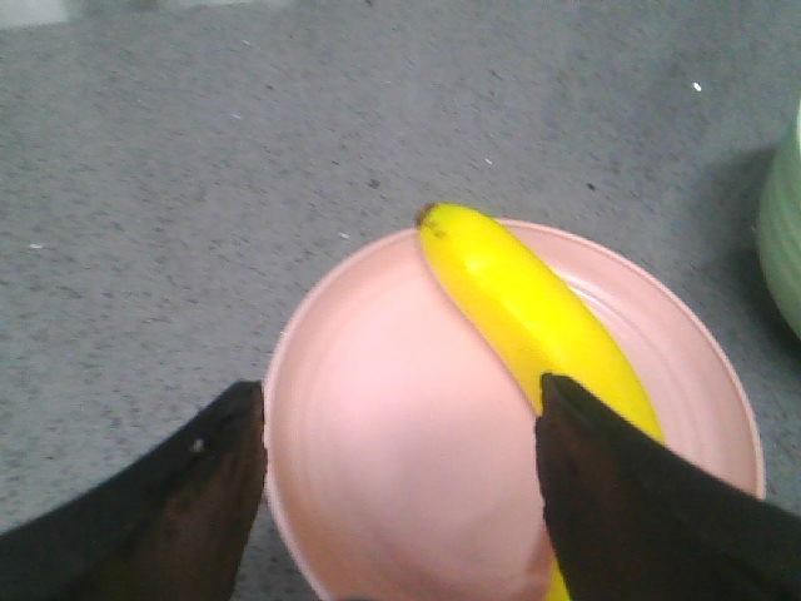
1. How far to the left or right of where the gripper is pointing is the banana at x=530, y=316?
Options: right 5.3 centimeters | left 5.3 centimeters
right 5.3 centimeters
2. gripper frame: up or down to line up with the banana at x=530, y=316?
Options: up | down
down
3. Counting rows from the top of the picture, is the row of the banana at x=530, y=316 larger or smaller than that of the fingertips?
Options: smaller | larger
smaller
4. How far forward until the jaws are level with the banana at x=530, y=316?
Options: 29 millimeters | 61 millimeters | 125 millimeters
125 millimeters
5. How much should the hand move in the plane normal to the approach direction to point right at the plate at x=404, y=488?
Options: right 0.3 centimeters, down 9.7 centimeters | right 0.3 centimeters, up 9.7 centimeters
right 0.3 centimeters, down 9.7 centimeters
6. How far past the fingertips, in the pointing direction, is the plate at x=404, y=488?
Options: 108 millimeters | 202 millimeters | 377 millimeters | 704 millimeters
108 millimeters
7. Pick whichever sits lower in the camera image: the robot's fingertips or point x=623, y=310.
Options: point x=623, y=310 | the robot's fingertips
the robot's fingertips
